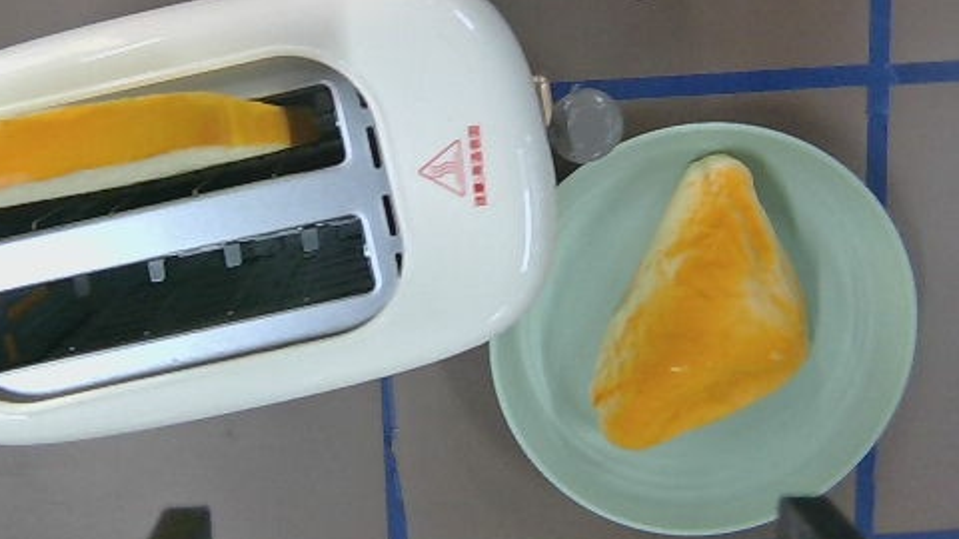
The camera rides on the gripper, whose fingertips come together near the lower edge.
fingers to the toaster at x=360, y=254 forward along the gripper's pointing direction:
0.152 m
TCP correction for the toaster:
left 0.032 m, up 0.018 m
